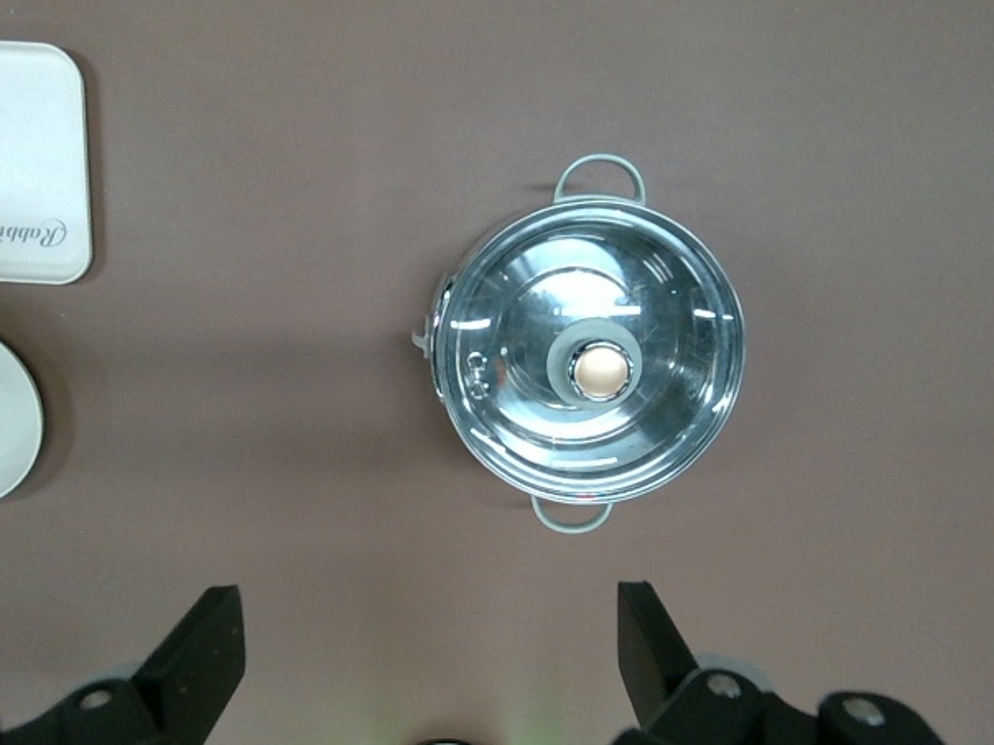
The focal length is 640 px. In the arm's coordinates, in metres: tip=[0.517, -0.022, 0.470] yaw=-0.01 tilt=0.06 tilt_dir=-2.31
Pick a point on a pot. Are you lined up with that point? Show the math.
Pot: at (580, 342)
Where the gripper would land: (473, 364)
Error right in the image: about 0.078 m
Error up in the image: about 0.025 m
Image right, in the arm's axes = (cos(yaw), sin(yaw)) = (cos(-0.01), sin(-0.01)) = (1.000, -0.010)
Image up, in the arm's axes = (-sin(yaw), cos(yaw)) = (0.010, 1.000)
Move = error right * image right + error up * image up = 0.078 * (1.000, -0.010) + 0.025 * (0.010, 1.000) = (0.078, 0.024) m
Goal = tip + move = (0.517, -0.022) + (0.078, 0.024) = (0.595, 0.002) m
Length of the move = sqrt(0.078^2 + 0.024^2) = 0.082 m
Lined up (within 0.02 m)? 0.082 >= 0.02, so no
